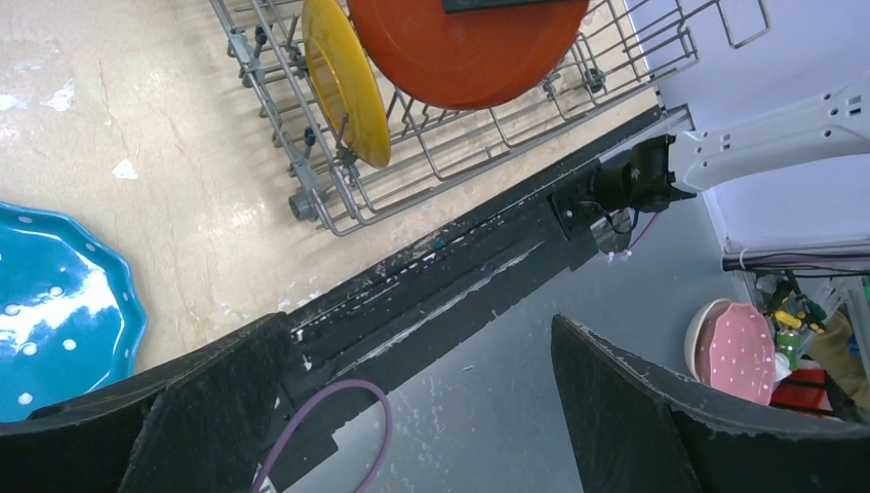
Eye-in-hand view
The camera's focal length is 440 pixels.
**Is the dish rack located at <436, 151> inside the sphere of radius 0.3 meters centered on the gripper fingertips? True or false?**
false

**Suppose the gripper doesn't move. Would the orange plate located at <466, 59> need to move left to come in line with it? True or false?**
true

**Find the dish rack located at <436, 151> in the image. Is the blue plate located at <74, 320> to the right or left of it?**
left

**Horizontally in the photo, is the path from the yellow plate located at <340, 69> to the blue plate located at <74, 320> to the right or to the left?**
left

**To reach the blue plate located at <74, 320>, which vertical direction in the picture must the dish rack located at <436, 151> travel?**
down

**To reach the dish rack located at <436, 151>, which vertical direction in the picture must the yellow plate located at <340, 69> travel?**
down

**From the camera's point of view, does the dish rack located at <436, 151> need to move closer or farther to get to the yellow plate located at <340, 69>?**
closer

